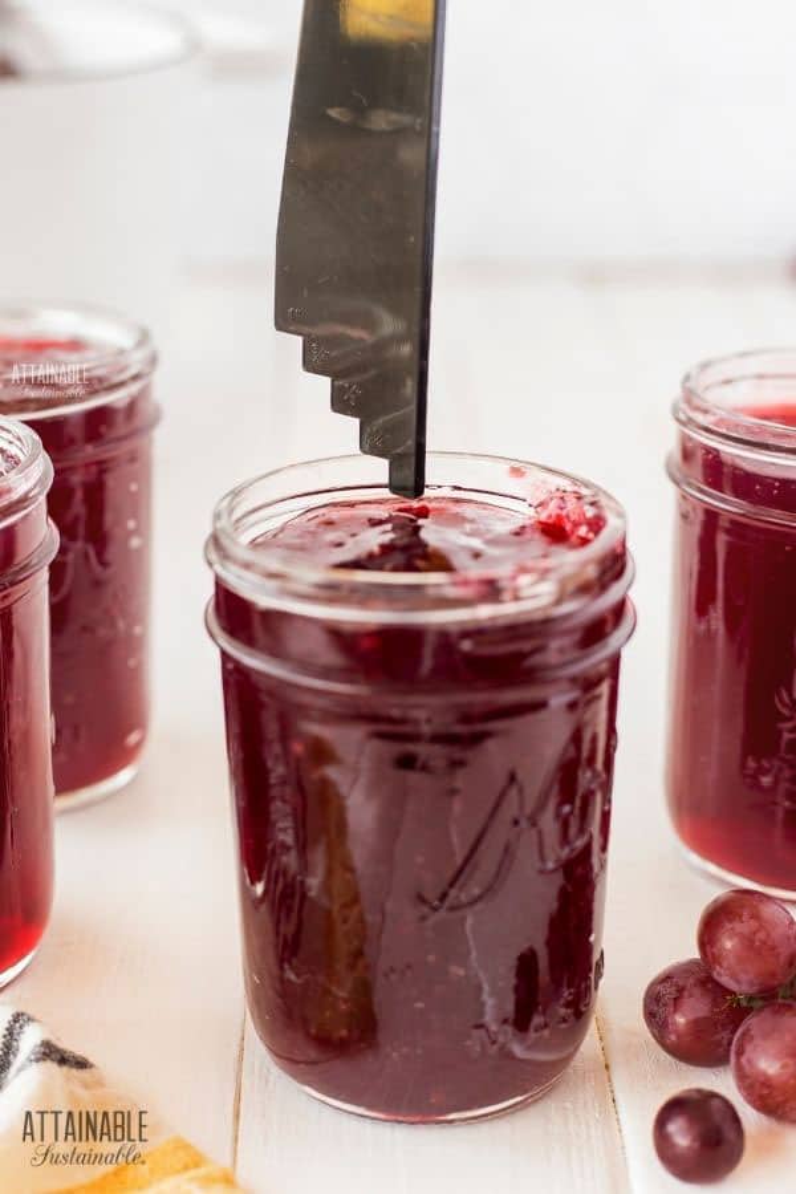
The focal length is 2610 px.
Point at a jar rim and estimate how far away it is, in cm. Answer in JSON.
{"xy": [405, 588], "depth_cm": 41.6}
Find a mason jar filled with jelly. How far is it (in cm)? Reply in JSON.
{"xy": [421, 774], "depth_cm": 42.5}
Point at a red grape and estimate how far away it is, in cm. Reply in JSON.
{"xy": [691, 1014], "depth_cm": 46.0}
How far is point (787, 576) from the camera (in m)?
0.494
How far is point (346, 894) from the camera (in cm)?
43.6
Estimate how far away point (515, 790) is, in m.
0.430
